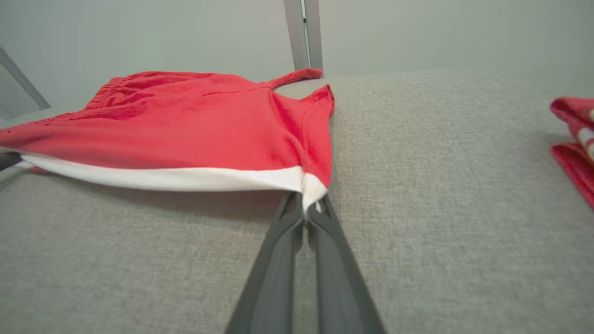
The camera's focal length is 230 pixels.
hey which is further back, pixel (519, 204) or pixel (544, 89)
pixel (544, 89)
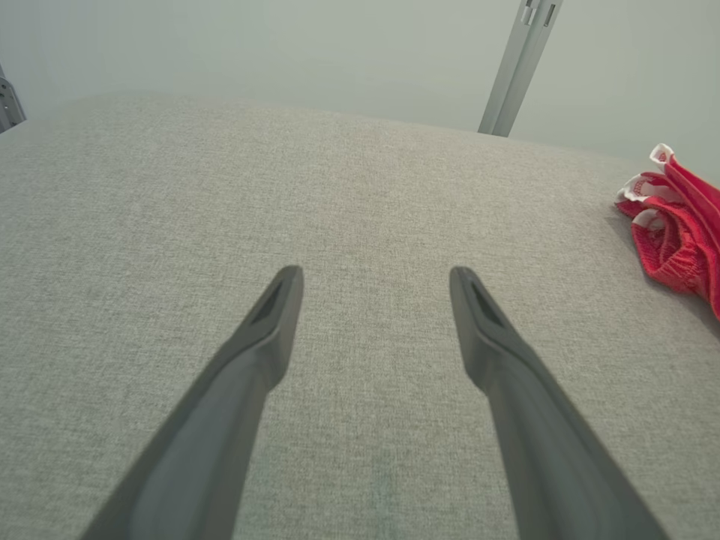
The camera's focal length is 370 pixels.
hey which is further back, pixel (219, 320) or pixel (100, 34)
pixel (100, 34)
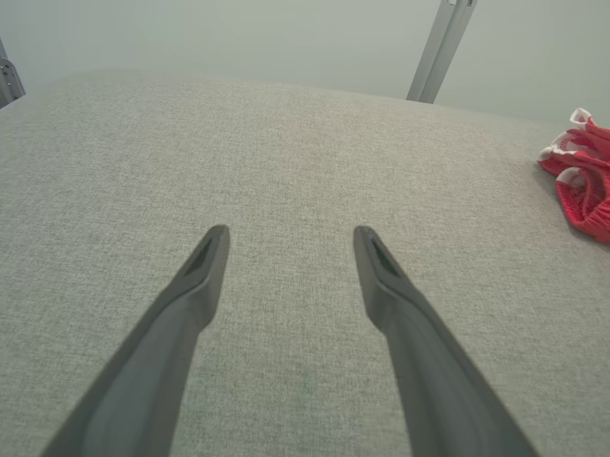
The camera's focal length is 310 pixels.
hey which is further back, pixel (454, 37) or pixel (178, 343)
pixel (454, 37)
